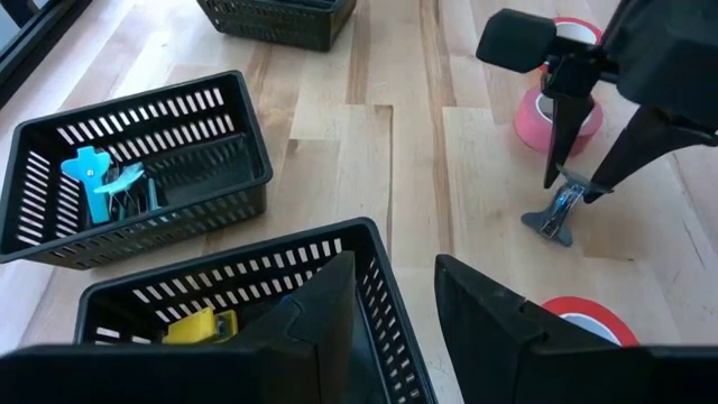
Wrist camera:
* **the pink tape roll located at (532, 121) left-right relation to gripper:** Right.
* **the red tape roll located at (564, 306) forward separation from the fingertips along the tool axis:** 82 mm.
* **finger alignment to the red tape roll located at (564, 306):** Right: 108 mm; down: 72 mm.
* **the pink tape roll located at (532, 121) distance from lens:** 288 mm.
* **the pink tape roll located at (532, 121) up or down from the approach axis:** Up.
